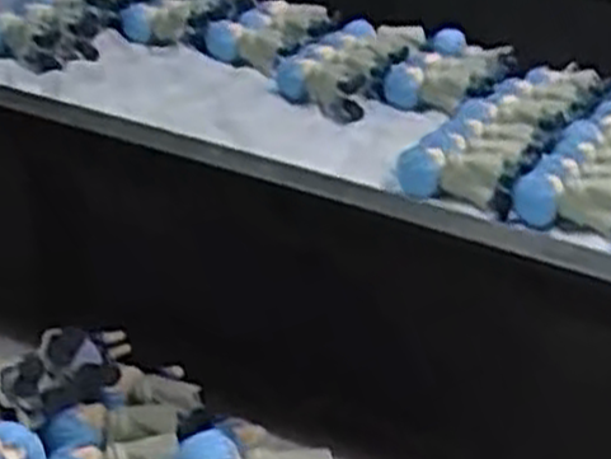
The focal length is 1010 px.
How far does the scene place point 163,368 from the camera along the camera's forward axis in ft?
1.475

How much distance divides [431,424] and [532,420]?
4.8cm

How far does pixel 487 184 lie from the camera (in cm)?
51.1

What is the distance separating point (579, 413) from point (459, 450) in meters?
0.061

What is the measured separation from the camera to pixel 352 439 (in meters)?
0.447

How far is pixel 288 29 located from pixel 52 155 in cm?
30.1

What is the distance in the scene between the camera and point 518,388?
39.6 centimetres

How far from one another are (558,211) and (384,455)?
156 mm

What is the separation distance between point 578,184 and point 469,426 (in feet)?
0.518

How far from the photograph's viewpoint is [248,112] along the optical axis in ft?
2.117

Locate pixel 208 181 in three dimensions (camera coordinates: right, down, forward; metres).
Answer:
(-0.038, -0.019, 0.416)

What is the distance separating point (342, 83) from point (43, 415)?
29.8cm

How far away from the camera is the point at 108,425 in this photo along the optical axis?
0.414 metres

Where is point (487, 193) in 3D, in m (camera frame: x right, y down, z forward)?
(0.092, -0.018, 0.511)

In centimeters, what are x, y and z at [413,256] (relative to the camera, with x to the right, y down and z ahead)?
(4.2, 1.0, 38.9)

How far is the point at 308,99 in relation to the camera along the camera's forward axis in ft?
2.137

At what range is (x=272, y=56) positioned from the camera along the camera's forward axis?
675 mm

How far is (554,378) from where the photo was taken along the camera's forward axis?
386mm
